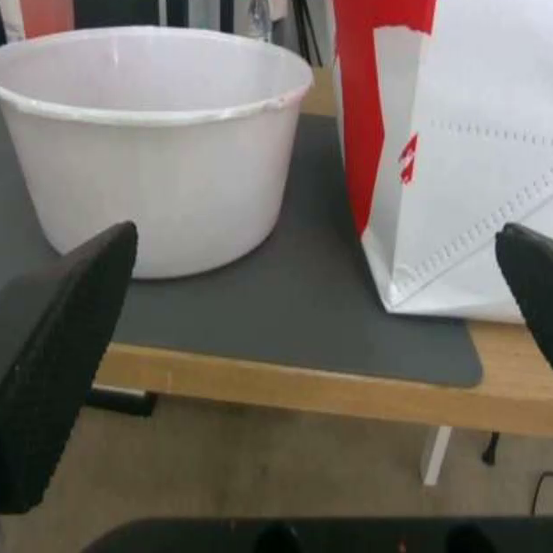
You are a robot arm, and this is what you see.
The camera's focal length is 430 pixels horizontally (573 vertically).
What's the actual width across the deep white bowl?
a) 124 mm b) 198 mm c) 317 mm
b
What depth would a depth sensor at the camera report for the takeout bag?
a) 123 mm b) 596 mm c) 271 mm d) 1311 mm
c
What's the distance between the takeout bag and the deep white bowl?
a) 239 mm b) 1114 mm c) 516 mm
a
